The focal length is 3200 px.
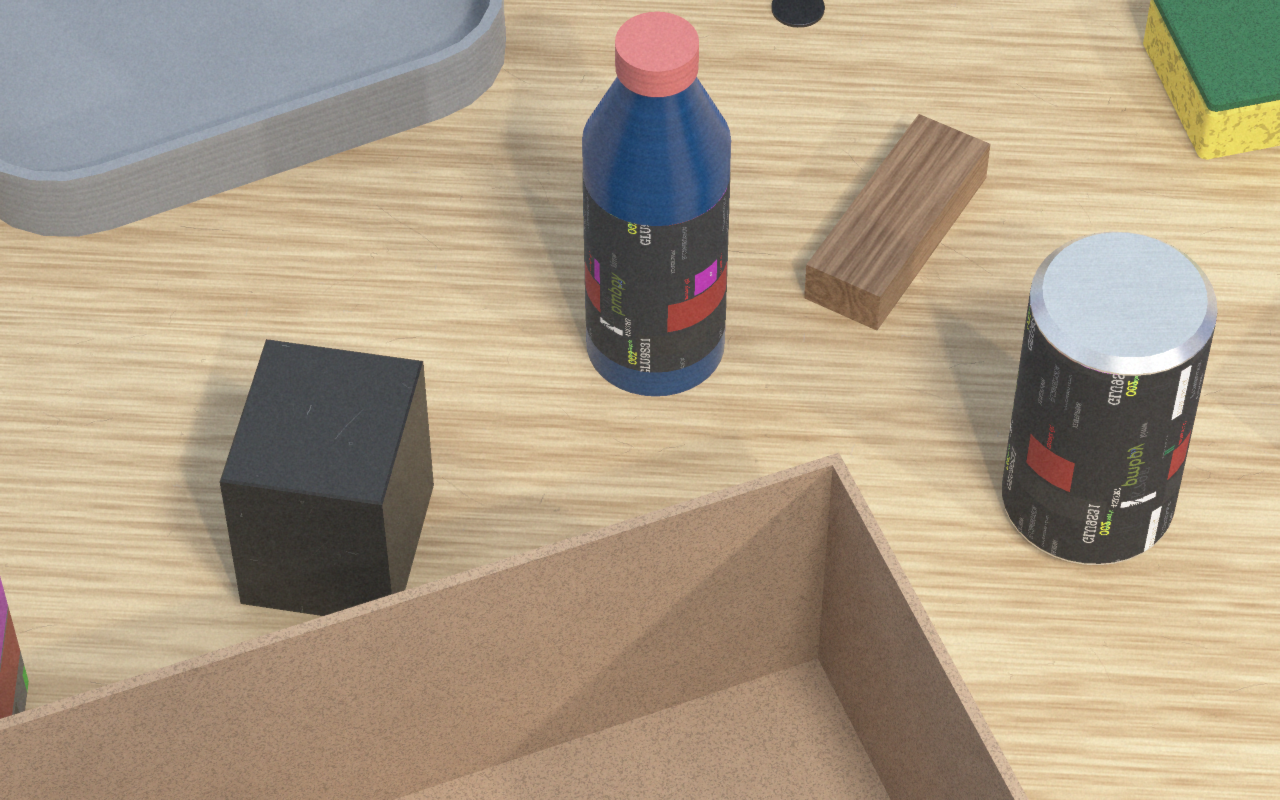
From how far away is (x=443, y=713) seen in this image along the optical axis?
110.6 centimetres

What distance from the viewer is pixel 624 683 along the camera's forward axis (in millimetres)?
1136

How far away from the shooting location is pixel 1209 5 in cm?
133.9

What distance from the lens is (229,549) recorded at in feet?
3.963

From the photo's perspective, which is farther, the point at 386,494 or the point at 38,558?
the point at 38,558

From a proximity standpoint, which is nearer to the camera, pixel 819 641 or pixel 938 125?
pixel 819 641

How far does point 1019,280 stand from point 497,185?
0.717 feet

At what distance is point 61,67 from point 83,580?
0.268 m

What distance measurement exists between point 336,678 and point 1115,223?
0.418 metres

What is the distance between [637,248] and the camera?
1186mm

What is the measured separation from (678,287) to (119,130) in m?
0.278

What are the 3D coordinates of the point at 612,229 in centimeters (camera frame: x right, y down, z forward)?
(-1.0, -6.3, 118.5)

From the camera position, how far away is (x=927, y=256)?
4.250 ft

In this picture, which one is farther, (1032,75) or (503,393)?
(1032,75)

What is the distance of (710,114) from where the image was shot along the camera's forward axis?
3.816ft

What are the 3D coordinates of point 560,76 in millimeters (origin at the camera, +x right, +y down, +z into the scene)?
(-34, -138, 1363)

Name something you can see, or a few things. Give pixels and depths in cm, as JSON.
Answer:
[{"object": "bottle", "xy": [656, 215], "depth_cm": 117.1}, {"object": "block", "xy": [327, 478], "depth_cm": 113.2}]

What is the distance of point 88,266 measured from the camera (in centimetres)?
129.6
